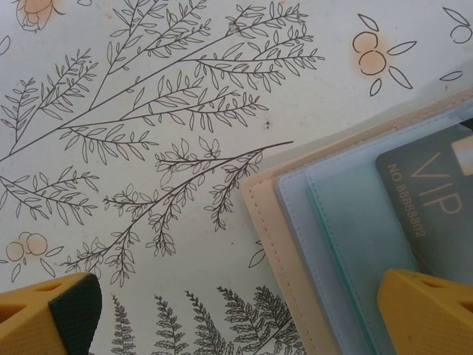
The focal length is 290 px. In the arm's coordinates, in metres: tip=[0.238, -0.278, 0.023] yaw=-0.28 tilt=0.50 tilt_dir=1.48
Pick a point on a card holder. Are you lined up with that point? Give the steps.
Card holder: at (325, 244)
Going straight down, the gripper lands at: (244, 271)
Gap right in the picture: about 0.029 m
Gap up in the picture: about 0.011 m
Picture right, in the arm's axes = (cos(yaw), sin(yaw)) = (cos(-0.28), sin(-0.28)) = (0.961, -0.276)
Picture up, in the arm's axes = (-sin(yaw), cos(yaw)) = (0.276, 0.961)
Move = gap right * picture right + gap up * picture up = 0.029 * (0.961, -0.276) + 0.011 * (0.276, 0.961) = (0.031, 0.003) m
New position = tip + move = (0.238, -0.278) + (0.031, 0.003) = (0.269, -0.275) m
Distance to move = sqrt(0.031^2 + 0.003^2) = 0.031 m
Lined up (within 0.02 m)? 0.031 >= 0.02, so no
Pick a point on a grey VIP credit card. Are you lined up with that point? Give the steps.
Grey VIP credit card: at (436, 192)
Going straight down, the gripper lands at: (244, 271)
Gap right in the picture: about 0.062 m
Gap up in the picture: about 0.029 m
Picture right, in the arm's axes = (cos(yaw), sin(yaw)) = (cos(-0.28), sin(-0.28)) = (0.961, -0.276)
Picture up, in the arm's axes = (-sin(yaw), cos(yaw)) = (0.276, 0.961)
Move = gap right * picture right + gap up * picture up = 0.062 * (0.961, -0.276) + 0.029 * (0.276, 0.961) = (0.068, 0.011) m
New position = tip + move = (0.238, -0.278) + (0.068, 0.011) = (0.306, -0.267) m
Distance to move = sqrt(0.068^2 + 0.011^2) = 0.069 m
Lined up (within 0.02 m)? 0.069 >= 0.02, so no
